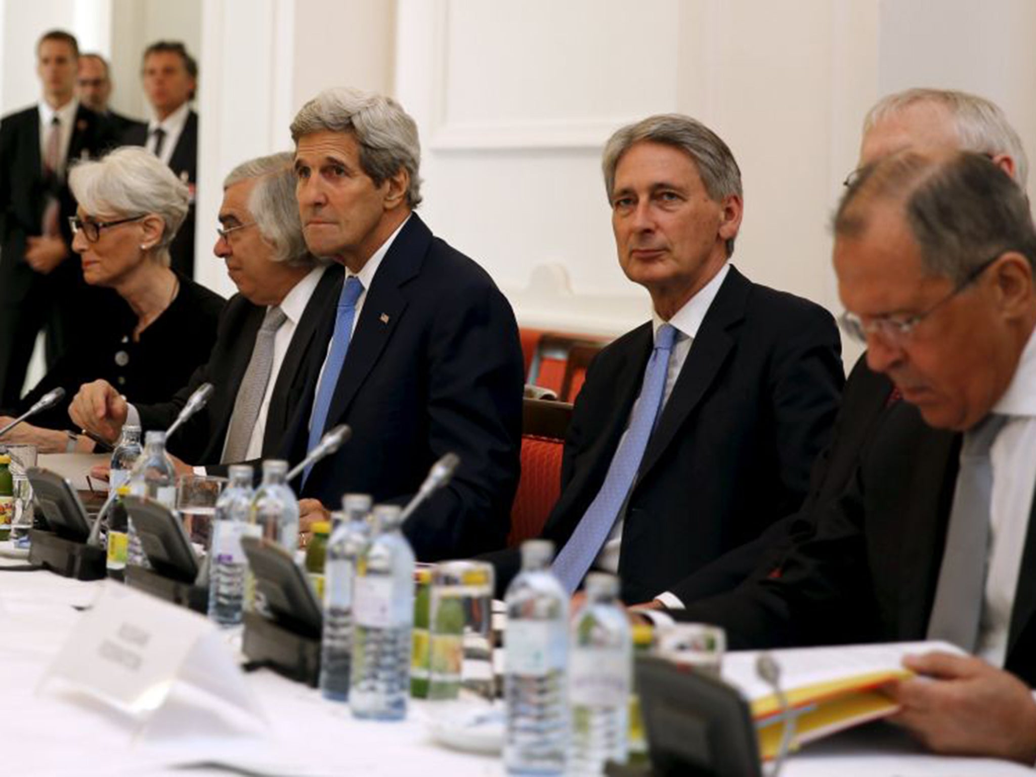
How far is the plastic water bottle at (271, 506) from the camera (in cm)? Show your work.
Endpoints: (280, 459), (279, 545)
Actual size ≈ 10.9 cm
Apparent size = sqrt((280 - 279)^2 + (545 - 459)^2) = 86 px
Focal length ≈ 1770 px
Depth = focal length * actual size / apparent size = 1770 * 10.9 / 86 = 224.3 cm
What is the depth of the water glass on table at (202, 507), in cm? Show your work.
Endpoints: (221, 477), (201, 551)
Actual size ≈ 11.4 cm
Apparent size = sqrt((221 - 201)^2 + (551 - 477)^2) = 77 px
Depth = focal length * actual size / apparent size = 1770 * 11.4 / 77 = 262.1 cm
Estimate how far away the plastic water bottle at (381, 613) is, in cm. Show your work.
Endpoints: (388, 505), (377, 720)
Actual size ≈ 22.2 cm
Apparent size = sqrt((388 - 377)^2 + (720 - 505)^2) = 215 px
Depth = focal length * actual size / apparent size = 1770 * 22.2 / 215 = 182.8 cm
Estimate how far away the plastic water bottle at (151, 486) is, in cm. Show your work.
Endpoints: (149, 431), (145, 566)
Actual size ≈ 20.5 cm
Apparent size = sqrt((149 - 145)^2 + (566 - 431)^2) = 135 px
Depth = focal length * actual size / apparent size = 1770 * 20.5 / 135 = 268.8 cm
